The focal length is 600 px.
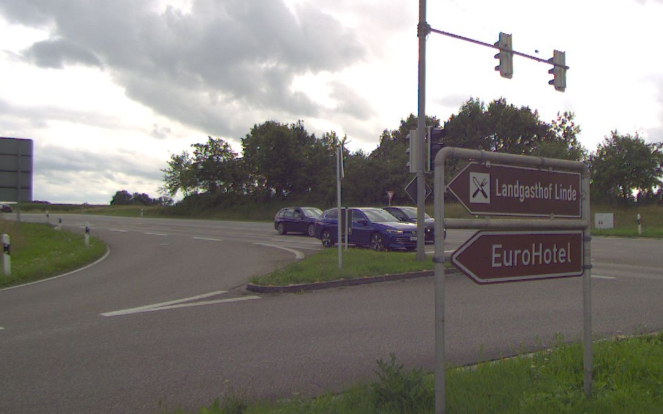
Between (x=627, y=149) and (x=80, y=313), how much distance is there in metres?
47.0

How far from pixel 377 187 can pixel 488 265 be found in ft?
180

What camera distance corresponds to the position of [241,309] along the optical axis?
9.10m

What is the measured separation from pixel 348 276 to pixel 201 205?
66.7 m

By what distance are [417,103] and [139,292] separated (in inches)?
330

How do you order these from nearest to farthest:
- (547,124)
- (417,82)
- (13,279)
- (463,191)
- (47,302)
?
(463,191), (47,302), (13,279), (417,82), (547,124)

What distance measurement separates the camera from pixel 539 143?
53845 millimetres

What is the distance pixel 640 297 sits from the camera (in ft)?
32.3

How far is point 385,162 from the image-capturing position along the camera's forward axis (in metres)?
58.3

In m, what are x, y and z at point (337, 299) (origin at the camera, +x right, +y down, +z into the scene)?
(0.11, 1.47, 9.95)

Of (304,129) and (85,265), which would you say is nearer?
(85,265)

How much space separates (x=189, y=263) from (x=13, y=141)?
29.0 metres

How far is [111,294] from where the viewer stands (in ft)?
36.4

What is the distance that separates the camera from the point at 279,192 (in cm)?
7073

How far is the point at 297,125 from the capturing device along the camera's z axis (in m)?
75.5

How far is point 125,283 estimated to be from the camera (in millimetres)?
12593

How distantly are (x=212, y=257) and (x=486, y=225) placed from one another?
14453 mm

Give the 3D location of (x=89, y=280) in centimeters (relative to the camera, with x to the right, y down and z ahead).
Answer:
(-517, 152, 1332)

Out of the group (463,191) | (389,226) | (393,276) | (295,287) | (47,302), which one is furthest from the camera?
(389,226)

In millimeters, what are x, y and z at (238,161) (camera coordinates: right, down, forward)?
(-11581, -5513, 77128)

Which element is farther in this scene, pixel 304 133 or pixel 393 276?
pixel 304 133

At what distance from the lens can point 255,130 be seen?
7648 cm

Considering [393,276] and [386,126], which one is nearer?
[393,276]
